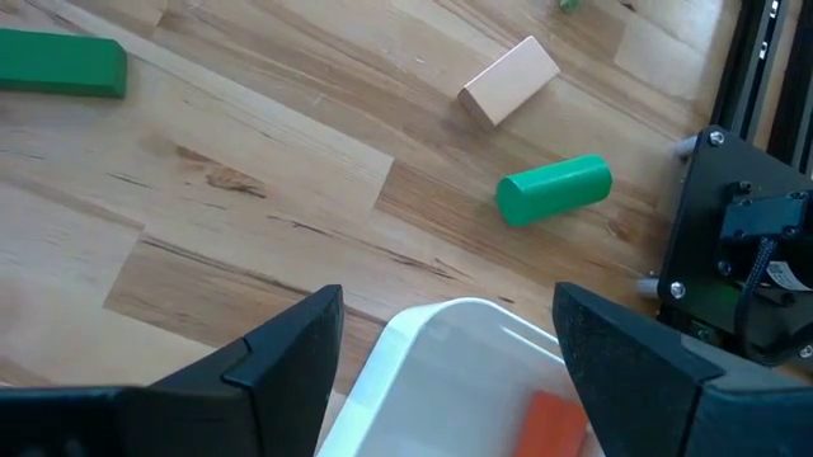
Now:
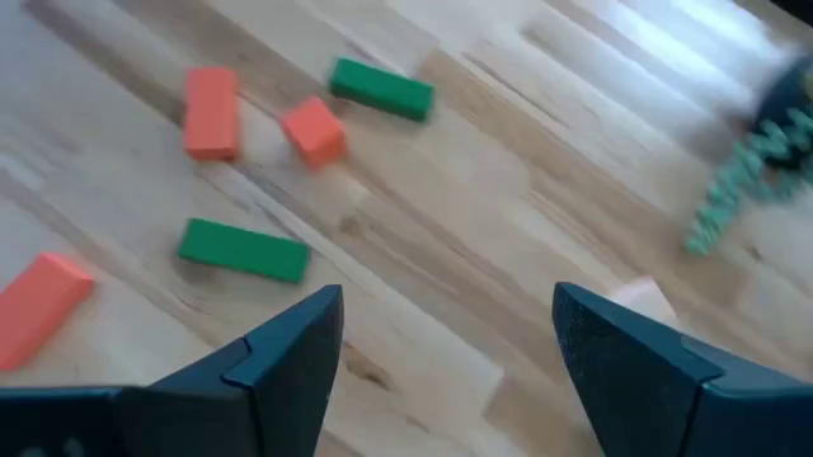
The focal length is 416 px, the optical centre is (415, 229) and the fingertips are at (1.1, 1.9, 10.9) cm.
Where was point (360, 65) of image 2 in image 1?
out of view
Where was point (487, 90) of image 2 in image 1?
out of view
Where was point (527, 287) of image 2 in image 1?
[401, 64]
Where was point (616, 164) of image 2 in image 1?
out of view
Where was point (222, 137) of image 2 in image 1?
out of view
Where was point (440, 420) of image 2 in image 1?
[331, 222]
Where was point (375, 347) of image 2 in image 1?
[240, 157]
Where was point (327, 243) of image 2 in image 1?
[145, 43]
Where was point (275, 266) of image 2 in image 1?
[82, 74]
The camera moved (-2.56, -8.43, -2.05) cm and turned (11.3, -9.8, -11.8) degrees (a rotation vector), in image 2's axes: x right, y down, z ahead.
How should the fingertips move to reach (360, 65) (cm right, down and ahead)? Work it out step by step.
Same point in image 1: out of view, so can't triangulate
Estimated depth ≈ 29.8 cm
Right of the camera = (x - centre x) × depth / focal length = (360 - 415) × 29.8 / 416 = -3.9 cm
Down from the camera = (y - centre y) × depth / focal length = (65 - 229) × 29.8 / 416 = -11.7 cm
From the fingertips = (right, down, depth) - fingertips = (-3.9, -11.7, 29.8) - (1.1, 1.9, 10.9) = (-5.0, -13.6, 18.9) cm
Would closing now pinch that exact spot? no
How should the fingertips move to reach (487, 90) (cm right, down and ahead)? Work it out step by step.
Same point in image 1: out of view, so can't triangulate
Estimated depth ≈ 32.1 cm
Right of the camera = (x - centre x) × depth / focal length = (487 - 415) × 32.1 / 416 = 5.6 cm
Down from the camera = (y - centre y) × depth / focal length = (90 - 229) × 32.1 / 416 = -10.7 cm
From the fingertips = (right, down, depth) - fingertips = (5.6, -10.7, 32.1) - (1.1, 1.9, 10.9) = (4.5, -12.6, 21.2) cm
Would closing now pinch that exact spot? no
